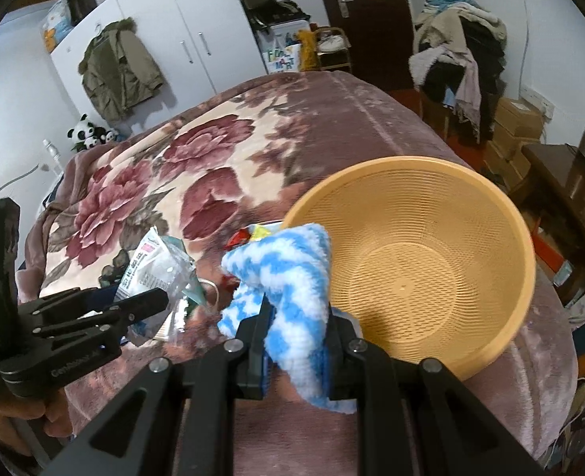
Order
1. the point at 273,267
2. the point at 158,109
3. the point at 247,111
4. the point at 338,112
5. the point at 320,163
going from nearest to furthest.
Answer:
the point at 273,267 < the point at 320,163 < the point at 338,112 < the point at 247,111 < the point at 158,109

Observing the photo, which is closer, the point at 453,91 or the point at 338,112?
the point at 338,112

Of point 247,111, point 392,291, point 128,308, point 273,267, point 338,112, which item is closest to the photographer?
point 273,267

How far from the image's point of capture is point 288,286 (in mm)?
96

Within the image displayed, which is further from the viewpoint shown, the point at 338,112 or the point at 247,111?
the point at 247,111

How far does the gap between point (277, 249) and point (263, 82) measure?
1.238 meters

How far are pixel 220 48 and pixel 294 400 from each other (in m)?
1.860

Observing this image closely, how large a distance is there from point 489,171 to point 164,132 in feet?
5.744

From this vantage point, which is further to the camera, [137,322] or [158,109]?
[158,109]

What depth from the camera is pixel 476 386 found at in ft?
0.545

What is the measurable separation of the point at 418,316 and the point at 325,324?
224 millimetres

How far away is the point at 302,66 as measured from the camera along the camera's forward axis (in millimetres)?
1391

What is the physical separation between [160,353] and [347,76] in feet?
3.980

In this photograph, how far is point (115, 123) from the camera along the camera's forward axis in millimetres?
1442

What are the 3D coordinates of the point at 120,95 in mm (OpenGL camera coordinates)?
(-1227, 1022, -1193)

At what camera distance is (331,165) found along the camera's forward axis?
1.575ft

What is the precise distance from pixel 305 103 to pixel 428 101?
3.887 feet

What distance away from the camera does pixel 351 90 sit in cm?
76.9

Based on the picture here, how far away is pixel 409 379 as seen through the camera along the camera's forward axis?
65 mm

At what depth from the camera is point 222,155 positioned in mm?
677

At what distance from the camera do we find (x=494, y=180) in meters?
0.974

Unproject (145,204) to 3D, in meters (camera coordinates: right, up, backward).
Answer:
(-0.454, 0.106, -0.651)

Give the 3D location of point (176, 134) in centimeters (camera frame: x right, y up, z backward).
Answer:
(-51.3, 46.1, -92.7)
